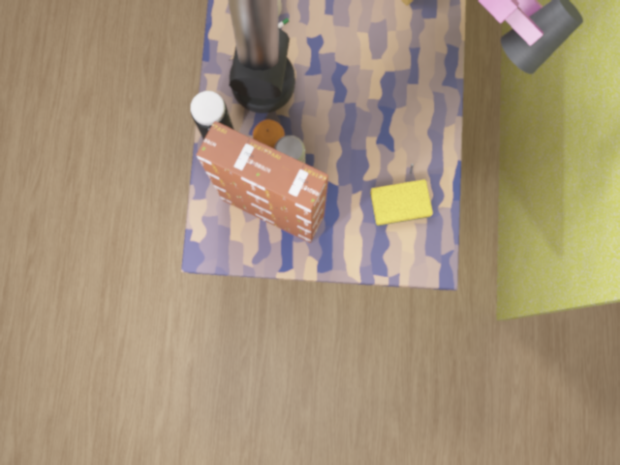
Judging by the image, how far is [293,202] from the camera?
0.995 metres

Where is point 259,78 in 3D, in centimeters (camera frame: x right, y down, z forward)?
(-8.8, -26.6, 118.3)

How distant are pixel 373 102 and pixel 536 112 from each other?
553 mm

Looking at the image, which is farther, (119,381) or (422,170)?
(119,381)

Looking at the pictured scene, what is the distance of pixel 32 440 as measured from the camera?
6.087 feet

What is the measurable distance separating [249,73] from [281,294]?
86.6 cm

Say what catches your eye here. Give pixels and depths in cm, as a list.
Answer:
- box (264, 181): 98.7 cm
- jar (209, 111): 116.6 cm

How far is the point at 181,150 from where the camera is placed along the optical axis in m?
1.997

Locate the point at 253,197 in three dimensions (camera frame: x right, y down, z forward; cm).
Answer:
(-9.1, -5.7, 110.4)

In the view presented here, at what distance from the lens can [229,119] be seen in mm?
1222

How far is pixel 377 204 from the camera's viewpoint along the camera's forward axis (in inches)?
49.91

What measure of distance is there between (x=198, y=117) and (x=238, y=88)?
11.7cm

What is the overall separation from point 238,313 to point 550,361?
2.874ft

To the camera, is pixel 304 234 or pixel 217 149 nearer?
pixel 217 149

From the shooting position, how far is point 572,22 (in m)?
0.943

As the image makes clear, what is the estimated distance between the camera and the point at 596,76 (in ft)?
4.319

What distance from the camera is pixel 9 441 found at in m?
1.855

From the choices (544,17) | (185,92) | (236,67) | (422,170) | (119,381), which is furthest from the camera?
(185,92)
